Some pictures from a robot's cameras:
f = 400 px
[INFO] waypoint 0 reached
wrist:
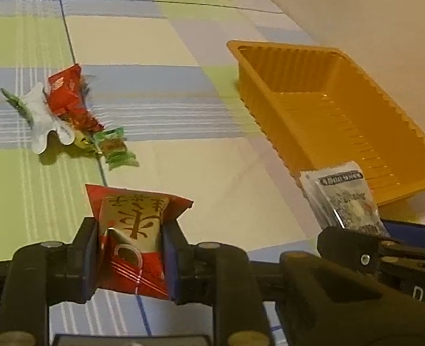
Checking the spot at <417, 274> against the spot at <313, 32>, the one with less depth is the spot at <417, 274>.
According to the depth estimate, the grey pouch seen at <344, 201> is 22.2 centimetres from the camera.
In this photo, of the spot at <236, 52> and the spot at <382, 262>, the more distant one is the spot at <236, 52>.
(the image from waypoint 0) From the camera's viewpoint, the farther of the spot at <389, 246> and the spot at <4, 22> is the spot at <4, 22>.
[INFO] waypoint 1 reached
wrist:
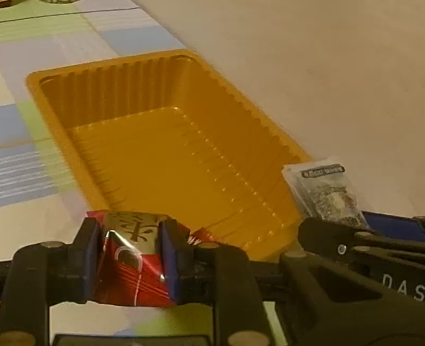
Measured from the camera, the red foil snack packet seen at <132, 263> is 12.8 centimetres away.
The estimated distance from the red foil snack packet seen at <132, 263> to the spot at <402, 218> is 16.1 centimetres.
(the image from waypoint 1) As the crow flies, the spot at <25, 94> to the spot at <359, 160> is 40.6 centimetres.
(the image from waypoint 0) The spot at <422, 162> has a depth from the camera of 45.9 centimetres.
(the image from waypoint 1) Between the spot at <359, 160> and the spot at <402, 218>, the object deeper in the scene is the spot at <359, 160>.
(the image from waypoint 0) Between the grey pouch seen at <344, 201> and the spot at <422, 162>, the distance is 30.7 centimetres.
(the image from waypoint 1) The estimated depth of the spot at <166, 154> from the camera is 43.2 centimetres.
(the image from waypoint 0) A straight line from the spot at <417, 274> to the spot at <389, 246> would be 3.6 centimetres long.
